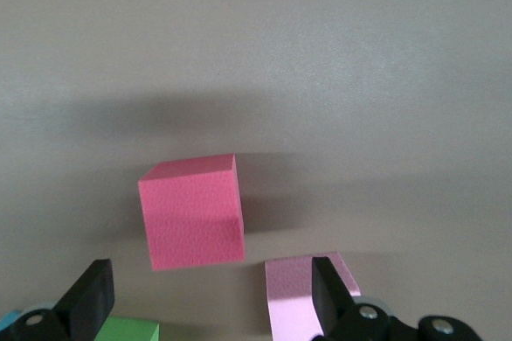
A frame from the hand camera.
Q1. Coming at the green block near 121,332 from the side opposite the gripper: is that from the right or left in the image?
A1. left

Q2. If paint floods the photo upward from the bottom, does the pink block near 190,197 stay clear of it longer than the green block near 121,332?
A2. yes

